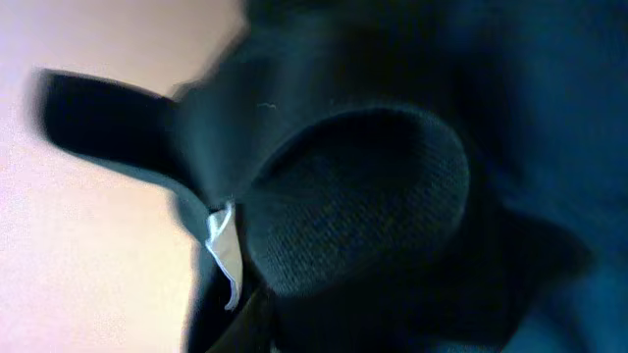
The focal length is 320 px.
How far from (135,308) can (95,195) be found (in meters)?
0.233

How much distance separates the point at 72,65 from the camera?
26.1 centimetres

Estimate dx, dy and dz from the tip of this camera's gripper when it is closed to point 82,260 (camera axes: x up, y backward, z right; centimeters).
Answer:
(-7.3, -30.6, -29.0)

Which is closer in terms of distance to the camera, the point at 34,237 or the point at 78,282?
the point at 34,237

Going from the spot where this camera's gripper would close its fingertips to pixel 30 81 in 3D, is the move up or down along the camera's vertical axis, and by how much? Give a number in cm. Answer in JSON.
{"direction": "up", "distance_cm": 11.0}

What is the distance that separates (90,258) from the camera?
0.404 meters

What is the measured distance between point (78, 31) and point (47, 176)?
0.152 meters

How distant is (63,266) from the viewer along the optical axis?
1.290 feet

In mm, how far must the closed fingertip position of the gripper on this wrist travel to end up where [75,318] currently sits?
525

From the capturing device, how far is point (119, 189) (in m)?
0.360

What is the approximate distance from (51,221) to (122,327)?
246 mm

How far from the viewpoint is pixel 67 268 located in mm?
398

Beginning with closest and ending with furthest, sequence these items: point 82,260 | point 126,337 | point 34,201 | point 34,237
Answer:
point 34,201 → point 34,237 → point 82,260 → point 126,337

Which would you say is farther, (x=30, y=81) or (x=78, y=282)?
(x=78, y=282)

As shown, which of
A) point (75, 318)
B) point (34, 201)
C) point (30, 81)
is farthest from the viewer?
point (75, 318)

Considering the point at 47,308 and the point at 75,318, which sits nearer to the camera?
the point at 47,308

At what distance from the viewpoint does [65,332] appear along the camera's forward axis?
1.516 ft

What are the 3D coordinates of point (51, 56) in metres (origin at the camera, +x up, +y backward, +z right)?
(0.095, -0.251, -0.206)

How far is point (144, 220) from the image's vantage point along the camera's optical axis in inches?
15.85

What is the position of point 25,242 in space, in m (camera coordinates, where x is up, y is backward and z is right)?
(-0.074, -0.347, -0.314)

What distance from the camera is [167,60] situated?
296 mm

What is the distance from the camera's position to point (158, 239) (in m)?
0.430

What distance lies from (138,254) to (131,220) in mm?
67

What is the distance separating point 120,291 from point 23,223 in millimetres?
178

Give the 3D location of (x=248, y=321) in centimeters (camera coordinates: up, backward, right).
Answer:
(-3.0, -6.5, -1.3)
